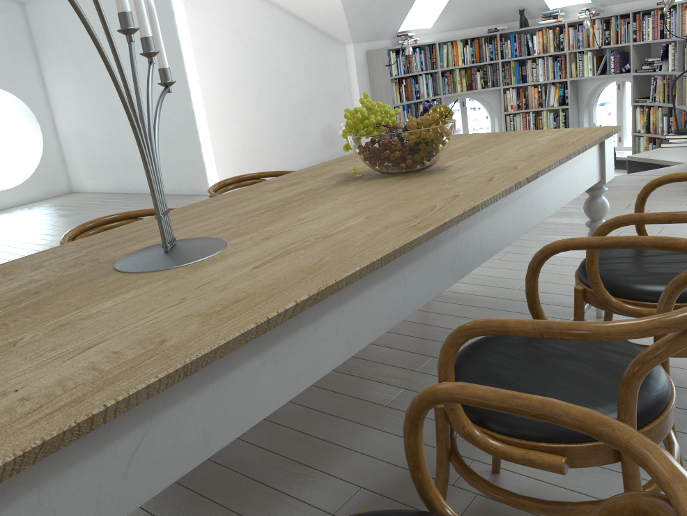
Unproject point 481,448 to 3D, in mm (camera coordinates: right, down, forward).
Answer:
(265, 365, 1200)

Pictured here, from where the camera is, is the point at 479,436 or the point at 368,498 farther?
the point at 368,498

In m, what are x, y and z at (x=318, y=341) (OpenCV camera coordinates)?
(-0.05, 0.16, 1.16)

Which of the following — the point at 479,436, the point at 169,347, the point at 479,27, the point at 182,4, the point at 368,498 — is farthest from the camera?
the point at 479,27

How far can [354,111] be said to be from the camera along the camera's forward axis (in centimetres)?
200

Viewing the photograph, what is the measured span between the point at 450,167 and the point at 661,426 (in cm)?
112

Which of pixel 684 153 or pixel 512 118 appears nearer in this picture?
pixel 684 153

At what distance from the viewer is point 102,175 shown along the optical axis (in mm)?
8376

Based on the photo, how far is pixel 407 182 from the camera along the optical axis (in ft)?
6.30

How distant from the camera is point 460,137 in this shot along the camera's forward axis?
2.74 meters

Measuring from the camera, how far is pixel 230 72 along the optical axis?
6888 mm

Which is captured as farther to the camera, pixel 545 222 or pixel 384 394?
pixel 545 222

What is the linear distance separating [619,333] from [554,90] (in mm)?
8707

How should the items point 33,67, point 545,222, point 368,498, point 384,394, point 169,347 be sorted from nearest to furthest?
point 169,347, point 368,498, point 384,394, point 545,222, point 33,67

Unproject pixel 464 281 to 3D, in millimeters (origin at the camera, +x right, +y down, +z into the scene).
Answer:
(641, 123, 3284)

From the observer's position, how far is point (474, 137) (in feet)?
8.79

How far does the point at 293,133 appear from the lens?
7752mm

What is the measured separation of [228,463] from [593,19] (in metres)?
8.25

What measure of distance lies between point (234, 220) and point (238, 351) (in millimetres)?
788

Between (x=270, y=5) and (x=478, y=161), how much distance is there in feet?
19.6

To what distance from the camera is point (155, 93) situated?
7.10m

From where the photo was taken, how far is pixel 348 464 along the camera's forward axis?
6.29ft

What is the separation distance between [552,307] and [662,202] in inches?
75.6
